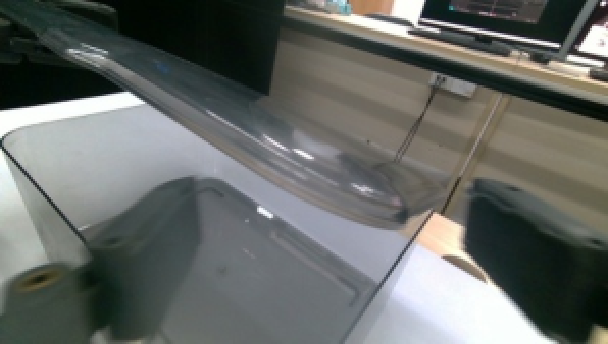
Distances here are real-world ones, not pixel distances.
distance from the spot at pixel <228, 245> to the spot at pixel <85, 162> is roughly 0.129 metres
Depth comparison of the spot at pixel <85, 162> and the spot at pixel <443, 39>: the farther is the spot at pixel <443, 39>.
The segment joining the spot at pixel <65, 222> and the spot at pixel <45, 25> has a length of 0.114 metres.
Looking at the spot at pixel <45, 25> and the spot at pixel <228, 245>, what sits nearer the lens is the spot at pixel <45, 25>.
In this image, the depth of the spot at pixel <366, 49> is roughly 1.004 metres.
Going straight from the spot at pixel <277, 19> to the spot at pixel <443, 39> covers 0.733 metres.
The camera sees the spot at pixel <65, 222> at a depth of 0.136 metres.
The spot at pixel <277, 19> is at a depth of 1.183 metres.
